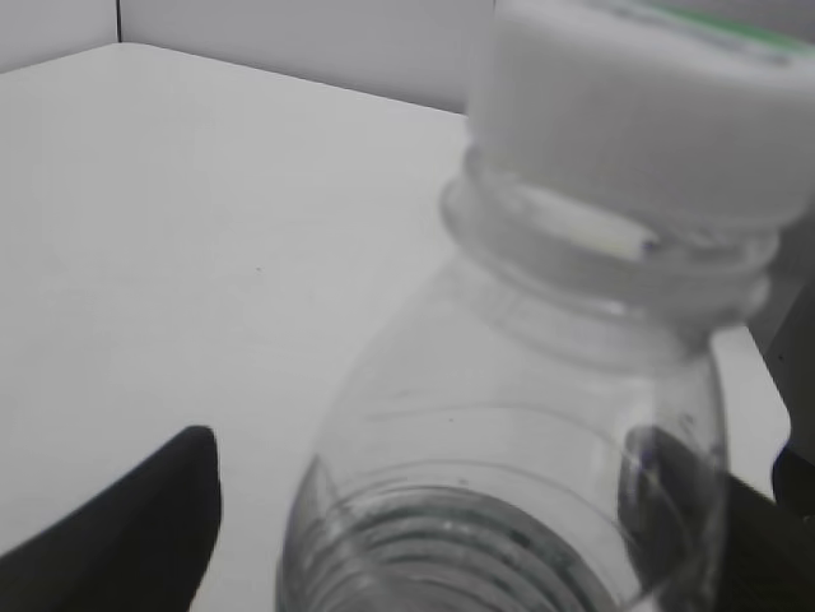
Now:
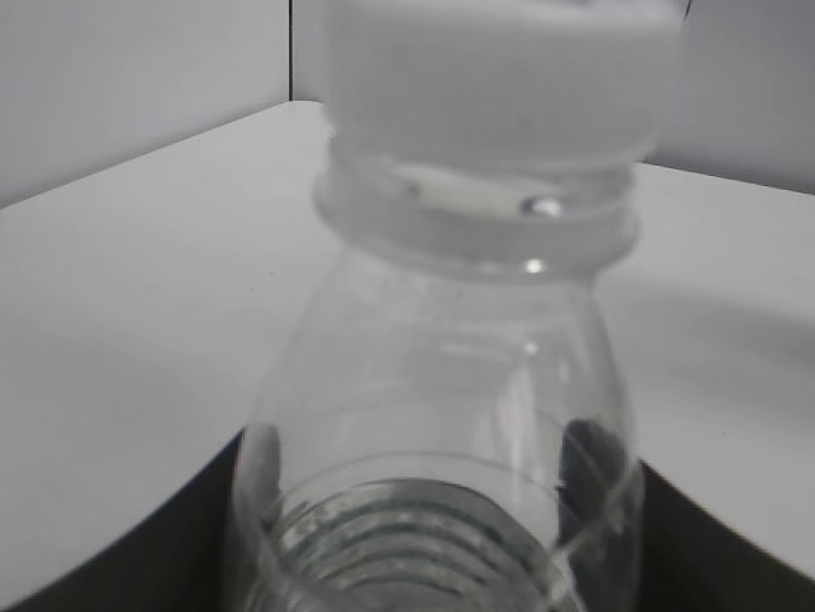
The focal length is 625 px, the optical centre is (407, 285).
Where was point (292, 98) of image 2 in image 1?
[122, 40]
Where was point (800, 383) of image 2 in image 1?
[559, 296]
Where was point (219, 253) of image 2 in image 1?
[16, 187]
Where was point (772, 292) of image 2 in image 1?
[555, 225]
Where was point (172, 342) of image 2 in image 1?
out of view
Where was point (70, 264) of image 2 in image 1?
out of view
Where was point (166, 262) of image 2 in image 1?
out of view
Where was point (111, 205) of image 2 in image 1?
out of view
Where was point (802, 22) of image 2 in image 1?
out of view
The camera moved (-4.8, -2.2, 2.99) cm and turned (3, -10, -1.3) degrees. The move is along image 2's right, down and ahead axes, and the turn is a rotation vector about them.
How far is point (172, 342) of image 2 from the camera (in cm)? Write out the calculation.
Match in image 1: out of view, so can't triangulate
Depth by eye ~ 30.8 cm
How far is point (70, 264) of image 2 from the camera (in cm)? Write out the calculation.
Match in image 1: out of view, so can't triangulate
Depth by eye ~ 35.7 cm
